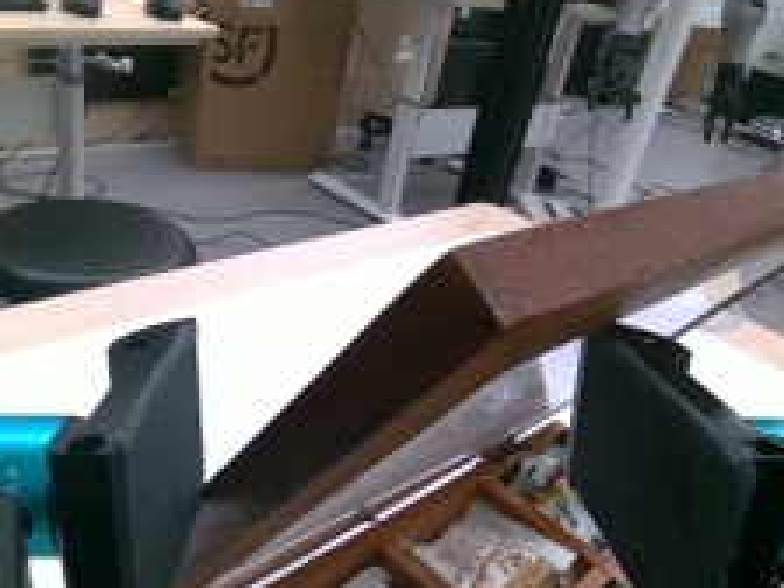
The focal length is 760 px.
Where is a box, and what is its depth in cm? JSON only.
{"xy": [264, 78], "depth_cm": 257.5}
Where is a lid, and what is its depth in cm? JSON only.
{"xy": [530, 288], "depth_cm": 7.5}
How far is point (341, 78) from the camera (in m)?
2.679
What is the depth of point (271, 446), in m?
0.093
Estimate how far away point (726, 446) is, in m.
0.075
